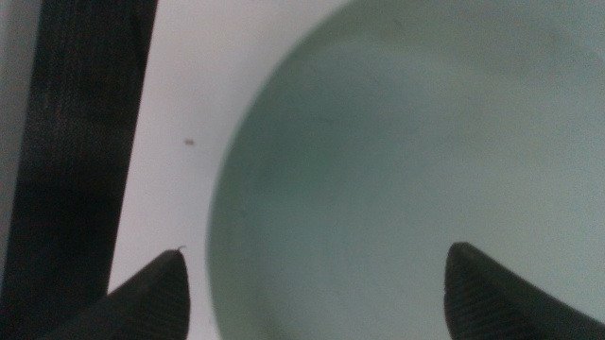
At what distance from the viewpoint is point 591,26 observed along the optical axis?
0.552 ft

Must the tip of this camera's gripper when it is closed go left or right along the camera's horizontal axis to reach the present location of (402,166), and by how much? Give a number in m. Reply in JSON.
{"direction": "right", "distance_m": 0.033}

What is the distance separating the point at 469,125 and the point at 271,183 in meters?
0.080

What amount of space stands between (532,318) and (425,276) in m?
0.100

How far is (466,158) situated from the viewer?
0.556ft

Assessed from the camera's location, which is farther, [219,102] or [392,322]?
[392,322]

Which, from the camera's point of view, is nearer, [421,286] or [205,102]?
[205,102]

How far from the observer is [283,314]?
6.71 inches

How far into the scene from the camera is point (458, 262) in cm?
10.8

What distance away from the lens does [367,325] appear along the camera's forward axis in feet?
0.579

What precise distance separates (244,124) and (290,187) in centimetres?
3.0

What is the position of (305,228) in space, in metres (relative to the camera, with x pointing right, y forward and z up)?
(-0.001, 0.166, -0.022)

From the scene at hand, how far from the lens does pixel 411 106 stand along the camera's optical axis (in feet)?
0.537

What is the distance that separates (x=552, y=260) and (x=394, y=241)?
7.0 cm

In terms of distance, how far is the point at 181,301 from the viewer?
112 mm

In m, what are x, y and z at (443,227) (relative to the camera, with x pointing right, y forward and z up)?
(0.055, 0.173, -0.022)

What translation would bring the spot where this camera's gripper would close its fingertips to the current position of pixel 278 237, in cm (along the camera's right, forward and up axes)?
(-1.5, 4.6, 0.3)

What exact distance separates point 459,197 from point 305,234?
0.208 ft

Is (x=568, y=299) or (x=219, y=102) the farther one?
(x=568, y=299)

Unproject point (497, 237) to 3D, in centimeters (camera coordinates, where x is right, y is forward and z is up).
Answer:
(7.8, 17.7, -2.7)

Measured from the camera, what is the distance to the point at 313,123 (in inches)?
6.24

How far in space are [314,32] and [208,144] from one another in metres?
0.055

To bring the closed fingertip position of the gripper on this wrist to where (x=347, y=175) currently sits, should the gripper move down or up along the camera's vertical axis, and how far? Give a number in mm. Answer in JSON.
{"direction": "up", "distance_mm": 27}

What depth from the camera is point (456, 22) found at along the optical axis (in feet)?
0.527

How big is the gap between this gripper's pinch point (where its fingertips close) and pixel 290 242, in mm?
48
